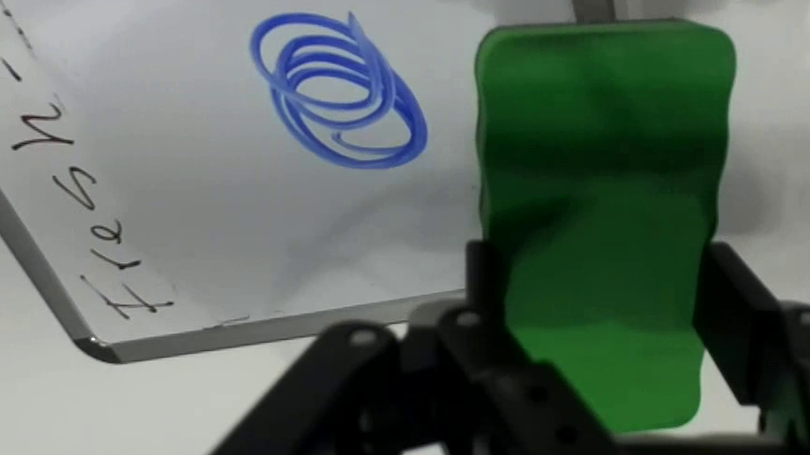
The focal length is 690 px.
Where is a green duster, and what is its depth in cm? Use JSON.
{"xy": [605, 113], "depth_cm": 14.9}
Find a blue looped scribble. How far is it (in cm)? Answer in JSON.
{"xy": [378, 88], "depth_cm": 26.4}
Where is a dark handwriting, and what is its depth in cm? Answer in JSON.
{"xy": [43, 139], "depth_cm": 28.8}
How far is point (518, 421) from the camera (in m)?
0.091
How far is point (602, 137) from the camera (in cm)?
15.1
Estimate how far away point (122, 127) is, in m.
0.282
